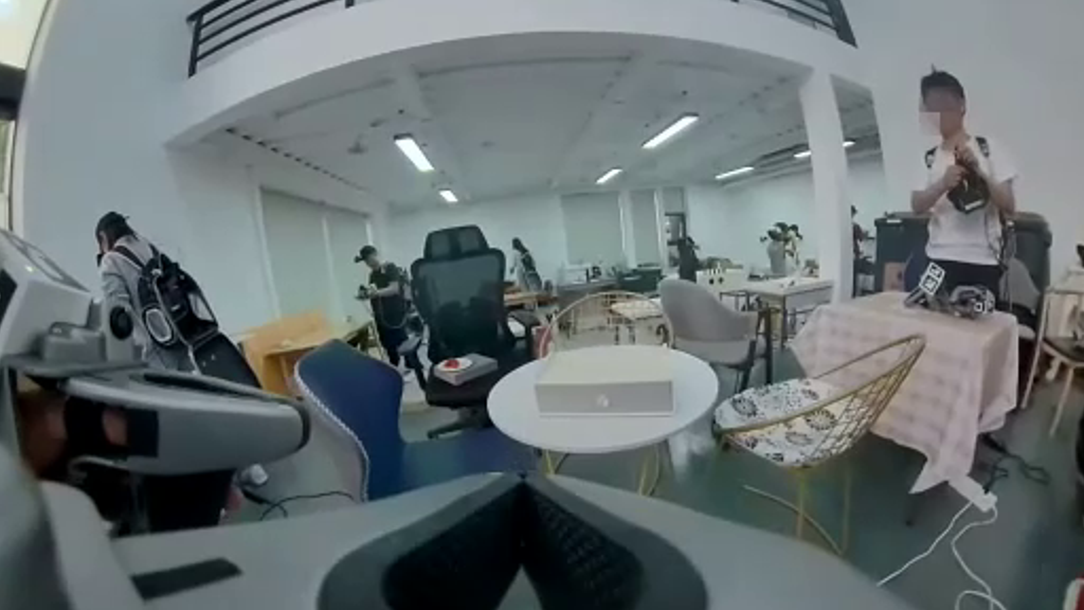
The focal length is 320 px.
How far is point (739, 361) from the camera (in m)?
1.218
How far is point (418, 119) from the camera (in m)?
2.870
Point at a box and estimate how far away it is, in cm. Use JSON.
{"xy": [625, 380], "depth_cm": 51.4}
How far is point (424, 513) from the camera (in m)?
0.072
